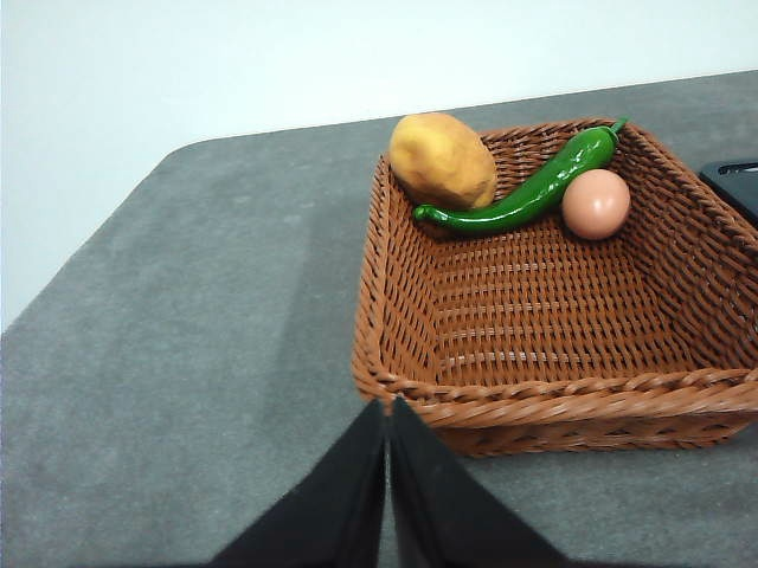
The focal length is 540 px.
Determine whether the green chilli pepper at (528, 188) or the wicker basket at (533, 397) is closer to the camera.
the wicker basket

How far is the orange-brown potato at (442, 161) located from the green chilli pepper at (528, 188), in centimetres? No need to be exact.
8 cm

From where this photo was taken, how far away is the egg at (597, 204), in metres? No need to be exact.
0.35 m

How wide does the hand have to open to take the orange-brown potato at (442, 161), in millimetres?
75 mm

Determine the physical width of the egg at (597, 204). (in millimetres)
42 mm

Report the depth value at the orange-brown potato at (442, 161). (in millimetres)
352 mm

